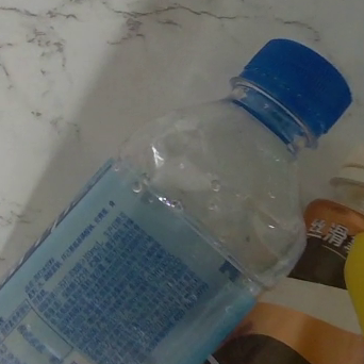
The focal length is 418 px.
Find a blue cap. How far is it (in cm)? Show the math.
Location: (297, 85)
Edges: (260, 50), (342, 114)
Apparent span = sqrt((342 - 260)^2 + (114 - 50)^2) = 104 px
Physical span ≈ 3.1 cm
Distance = focal length * physical span / apparent span = 418 * 3.1 / 104 = 12.5 cm
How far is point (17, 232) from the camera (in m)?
0.159
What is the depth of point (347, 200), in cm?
13.6
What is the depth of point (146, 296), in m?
0.104
